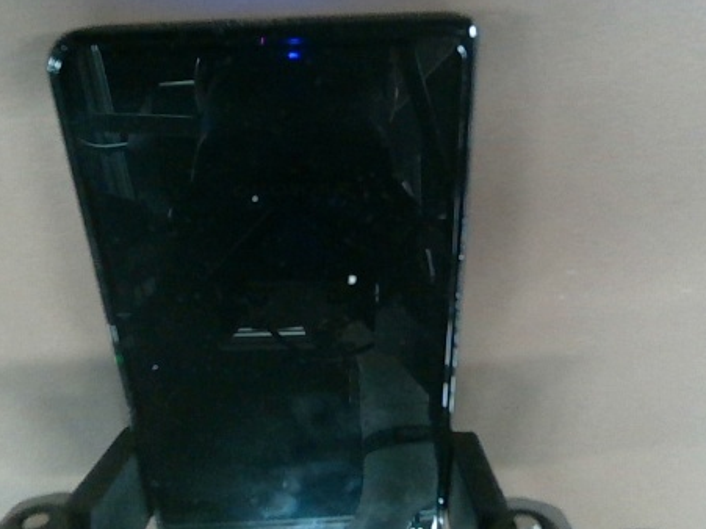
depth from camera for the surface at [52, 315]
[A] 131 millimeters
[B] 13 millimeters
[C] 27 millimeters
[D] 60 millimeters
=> [A] 131 millimeters
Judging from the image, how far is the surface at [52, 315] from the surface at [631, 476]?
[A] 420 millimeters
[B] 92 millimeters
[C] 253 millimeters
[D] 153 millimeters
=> [D] 153 millimeters
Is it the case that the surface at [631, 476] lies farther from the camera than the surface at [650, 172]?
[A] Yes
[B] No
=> [A] Yes
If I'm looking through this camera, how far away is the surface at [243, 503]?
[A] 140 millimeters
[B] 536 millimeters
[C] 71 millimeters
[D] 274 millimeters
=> [A] 140 millimeters
